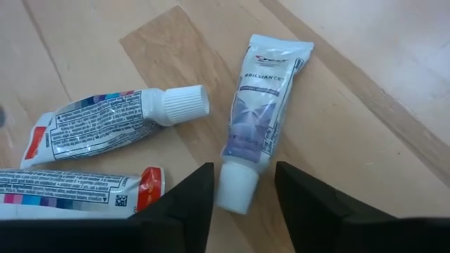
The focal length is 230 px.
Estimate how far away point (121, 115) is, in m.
0.111
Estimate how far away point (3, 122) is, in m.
0.137
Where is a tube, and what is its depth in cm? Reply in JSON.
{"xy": [277, 57], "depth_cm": 12.2}
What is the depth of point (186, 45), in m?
0.146
